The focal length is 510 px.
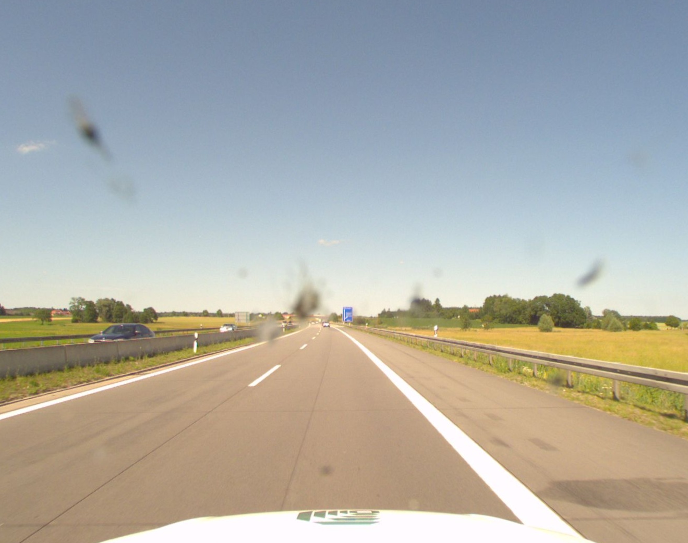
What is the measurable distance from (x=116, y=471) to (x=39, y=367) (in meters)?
10.3

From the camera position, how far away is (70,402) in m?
9.93

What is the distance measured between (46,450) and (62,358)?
9915mm

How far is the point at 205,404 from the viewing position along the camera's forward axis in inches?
369

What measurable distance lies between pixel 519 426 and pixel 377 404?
2.73 meters

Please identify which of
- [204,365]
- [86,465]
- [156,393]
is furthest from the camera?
[204,365]

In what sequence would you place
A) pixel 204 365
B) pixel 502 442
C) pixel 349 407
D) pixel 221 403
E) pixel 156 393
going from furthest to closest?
1. pixel 204 365
2. pixel 156 393
3. pixel 221 403
4. pixel 349 407
5. pixel 502 442

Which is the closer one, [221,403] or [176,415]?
[176,415]

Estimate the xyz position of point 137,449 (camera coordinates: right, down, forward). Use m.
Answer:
(-2.51, 2.15, 5.91)

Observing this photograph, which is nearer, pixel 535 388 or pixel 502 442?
pixel 502 442

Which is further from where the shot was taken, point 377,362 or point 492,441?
point 377,362

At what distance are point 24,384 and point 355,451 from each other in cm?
954

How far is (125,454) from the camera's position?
5.65 meters

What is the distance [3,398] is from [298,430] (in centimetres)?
710

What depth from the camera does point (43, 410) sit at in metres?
8.96

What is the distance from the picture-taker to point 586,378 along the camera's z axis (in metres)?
11.5

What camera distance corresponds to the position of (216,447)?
604 cm

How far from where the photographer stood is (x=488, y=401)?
368 inches

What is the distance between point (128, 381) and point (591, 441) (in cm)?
1199

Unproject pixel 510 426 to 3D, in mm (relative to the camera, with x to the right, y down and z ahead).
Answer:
(2385, 2206, 7139)

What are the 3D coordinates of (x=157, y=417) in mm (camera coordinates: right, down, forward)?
(-3051, 2369, 8004)

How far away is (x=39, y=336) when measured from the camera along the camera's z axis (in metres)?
32.8

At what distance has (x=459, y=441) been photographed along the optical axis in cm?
634
